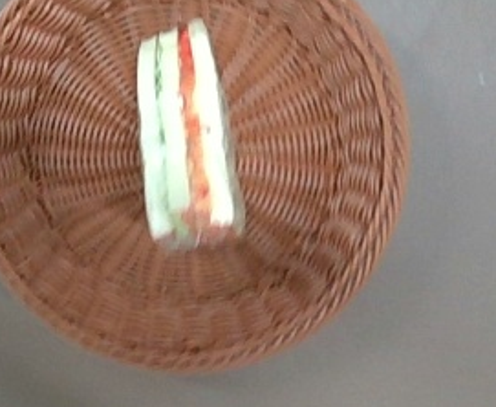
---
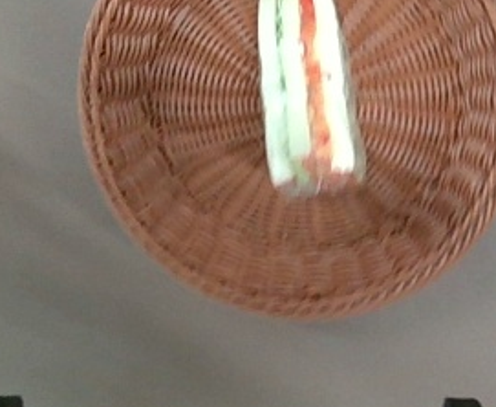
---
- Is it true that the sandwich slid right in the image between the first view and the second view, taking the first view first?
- Yes.
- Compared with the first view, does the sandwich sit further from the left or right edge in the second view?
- Left.
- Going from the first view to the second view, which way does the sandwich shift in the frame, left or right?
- Right.
